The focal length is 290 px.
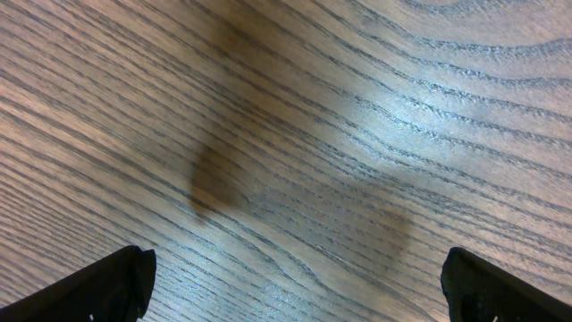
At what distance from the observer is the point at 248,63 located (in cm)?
10.8

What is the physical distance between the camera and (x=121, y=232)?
0.12 meters

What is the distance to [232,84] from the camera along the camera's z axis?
11.0cm

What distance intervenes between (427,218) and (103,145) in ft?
0.44

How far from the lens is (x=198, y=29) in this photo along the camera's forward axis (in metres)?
0.11

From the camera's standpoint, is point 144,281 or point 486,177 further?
point 486,177

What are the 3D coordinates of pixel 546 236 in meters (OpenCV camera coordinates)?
(0.105, 0.030, 0.117)

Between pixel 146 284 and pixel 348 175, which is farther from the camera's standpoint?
pixel 348 175

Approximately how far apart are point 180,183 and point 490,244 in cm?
13.0

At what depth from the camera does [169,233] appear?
0.407ft

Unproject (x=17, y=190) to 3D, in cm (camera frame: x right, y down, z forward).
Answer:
(-11.5, 1.3, 12.3)

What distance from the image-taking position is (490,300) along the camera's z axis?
2.82 inches

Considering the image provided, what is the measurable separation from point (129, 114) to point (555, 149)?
0.542 feet

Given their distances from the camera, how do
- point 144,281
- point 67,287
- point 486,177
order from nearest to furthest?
point 67,287
point 144,281
point 486,177

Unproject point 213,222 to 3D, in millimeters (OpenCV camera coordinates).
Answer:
(-31, 25, 122)

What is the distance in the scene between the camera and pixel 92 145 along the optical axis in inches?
4.62

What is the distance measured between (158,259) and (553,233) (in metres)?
0.17

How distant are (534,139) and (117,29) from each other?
0.16 metres

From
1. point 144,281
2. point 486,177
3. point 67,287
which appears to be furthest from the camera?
point 486,177

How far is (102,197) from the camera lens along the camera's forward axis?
0.400ft

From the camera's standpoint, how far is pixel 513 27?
0.332 feet

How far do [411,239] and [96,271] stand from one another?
0.361ft
